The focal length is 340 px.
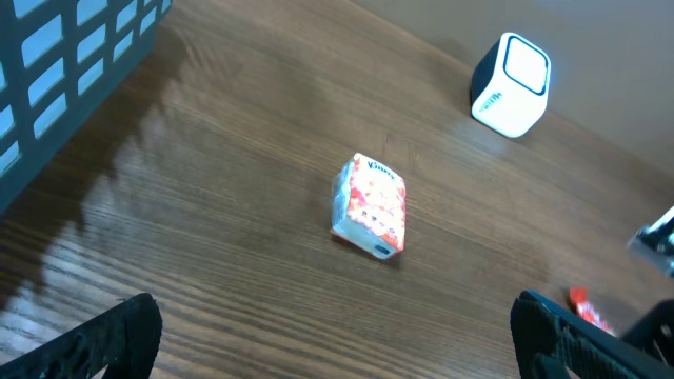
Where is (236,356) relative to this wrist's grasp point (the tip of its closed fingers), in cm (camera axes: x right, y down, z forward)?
(-5.6, 5.9, 9.5)

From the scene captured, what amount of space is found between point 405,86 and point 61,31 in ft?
1.223

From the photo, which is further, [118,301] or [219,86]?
[219,86]

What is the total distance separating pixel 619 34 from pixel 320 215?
0.575 m

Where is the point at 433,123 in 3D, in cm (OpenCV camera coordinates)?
(11.8, -8.2, 42.4)

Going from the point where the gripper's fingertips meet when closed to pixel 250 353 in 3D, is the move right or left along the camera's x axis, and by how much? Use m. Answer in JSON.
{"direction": "left", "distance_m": 0.049}

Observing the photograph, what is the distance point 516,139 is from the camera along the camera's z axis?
0.497 meters

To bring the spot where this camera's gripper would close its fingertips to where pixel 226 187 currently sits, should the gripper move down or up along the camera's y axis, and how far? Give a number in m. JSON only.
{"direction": "up", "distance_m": 0.035}

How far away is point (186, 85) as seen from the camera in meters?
0.291

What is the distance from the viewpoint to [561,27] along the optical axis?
528 millimetres

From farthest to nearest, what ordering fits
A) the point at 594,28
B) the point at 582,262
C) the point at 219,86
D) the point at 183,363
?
the point at 594,28
the point at 582,262
the point at 219,86
the point at 183,363

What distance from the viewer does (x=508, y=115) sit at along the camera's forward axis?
0.460 m

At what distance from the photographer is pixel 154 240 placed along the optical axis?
208 mm

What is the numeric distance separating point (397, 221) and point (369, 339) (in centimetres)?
8.5

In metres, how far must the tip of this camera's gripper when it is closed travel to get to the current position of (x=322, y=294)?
0.143

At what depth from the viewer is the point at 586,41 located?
53.7cm

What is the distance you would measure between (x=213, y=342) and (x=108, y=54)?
0.585 feet

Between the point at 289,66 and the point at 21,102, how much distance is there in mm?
259

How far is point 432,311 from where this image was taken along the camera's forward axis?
0.863 feet

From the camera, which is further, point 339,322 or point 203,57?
point 203,57

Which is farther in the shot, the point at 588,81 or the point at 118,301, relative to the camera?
the point at 588,81

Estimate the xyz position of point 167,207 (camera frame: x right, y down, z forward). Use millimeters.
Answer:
(-111, 12, 223)

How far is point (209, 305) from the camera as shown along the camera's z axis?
0.200m

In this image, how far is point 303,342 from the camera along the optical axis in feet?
0.689

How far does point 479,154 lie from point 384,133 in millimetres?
141

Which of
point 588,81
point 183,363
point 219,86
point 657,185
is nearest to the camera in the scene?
point 183,363

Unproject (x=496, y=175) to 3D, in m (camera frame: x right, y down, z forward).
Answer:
(0.194, -0.018, 0.417)
